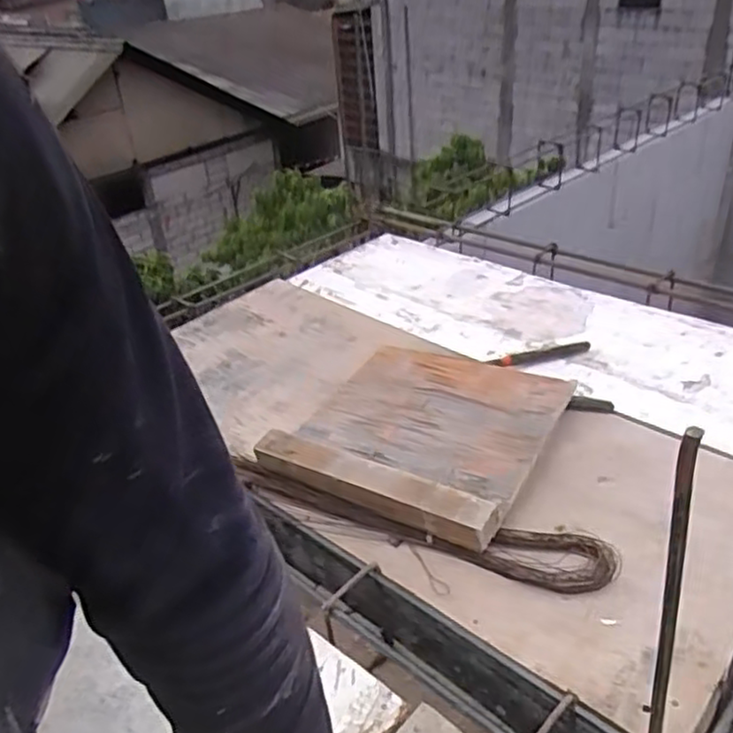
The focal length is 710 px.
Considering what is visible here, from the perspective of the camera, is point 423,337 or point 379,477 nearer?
point 379,477

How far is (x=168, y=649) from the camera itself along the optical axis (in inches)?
13.27

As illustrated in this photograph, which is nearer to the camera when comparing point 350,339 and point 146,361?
point 146,361

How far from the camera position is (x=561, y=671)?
1.817ft

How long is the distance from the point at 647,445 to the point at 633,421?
0.047m

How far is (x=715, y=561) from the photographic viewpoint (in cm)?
64.0

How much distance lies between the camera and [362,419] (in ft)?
2.773

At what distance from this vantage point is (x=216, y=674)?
34.1 centimetres

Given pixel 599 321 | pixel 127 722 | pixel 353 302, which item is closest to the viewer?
pixel 127 722

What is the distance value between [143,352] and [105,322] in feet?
0.094

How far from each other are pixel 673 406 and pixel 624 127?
143.2 centimetres

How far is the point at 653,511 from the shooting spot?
68.9cm

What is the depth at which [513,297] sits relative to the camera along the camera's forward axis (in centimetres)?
112.5

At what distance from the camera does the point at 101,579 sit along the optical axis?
0.293 m

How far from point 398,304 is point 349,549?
529 mm

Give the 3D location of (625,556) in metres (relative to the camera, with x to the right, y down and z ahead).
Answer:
(0.244, 0.179, 0.654)

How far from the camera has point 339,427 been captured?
2.767 feet

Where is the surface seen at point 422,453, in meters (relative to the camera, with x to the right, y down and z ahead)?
(0.062, 0.095, 0.774)

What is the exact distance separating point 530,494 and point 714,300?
0.490m

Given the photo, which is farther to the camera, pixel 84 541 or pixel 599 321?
pixel 599 321

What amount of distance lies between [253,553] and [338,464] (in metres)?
0.406

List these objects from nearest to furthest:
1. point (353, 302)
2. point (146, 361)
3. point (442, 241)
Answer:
point (146, 361)
point (353, 302)
point (442, 241)

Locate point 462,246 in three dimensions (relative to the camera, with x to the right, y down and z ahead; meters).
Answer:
(0.179, -0.223, 1.303)
